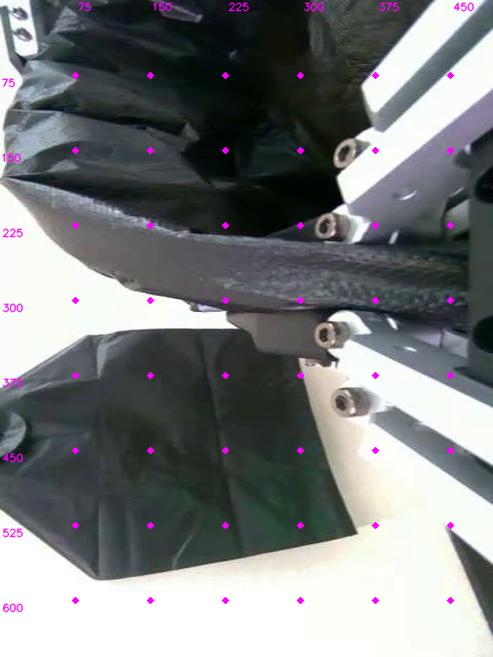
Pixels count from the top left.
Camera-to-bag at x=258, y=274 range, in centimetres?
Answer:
9.4cm
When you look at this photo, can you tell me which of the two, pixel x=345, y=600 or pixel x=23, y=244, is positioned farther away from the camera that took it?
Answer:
Pixel x=23, y=244
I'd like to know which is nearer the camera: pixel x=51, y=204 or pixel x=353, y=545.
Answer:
Pixel x=51, y=204
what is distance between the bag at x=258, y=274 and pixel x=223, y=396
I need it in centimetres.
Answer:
40.4cm
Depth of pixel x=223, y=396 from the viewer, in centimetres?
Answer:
48.1cm
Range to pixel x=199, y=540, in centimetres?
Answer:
38.0cm
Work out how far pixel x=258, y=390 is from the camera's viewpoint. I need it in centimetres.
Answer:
50.0cm
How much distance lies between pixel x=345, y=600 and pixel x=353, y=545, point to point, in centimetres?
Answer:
6.2cm
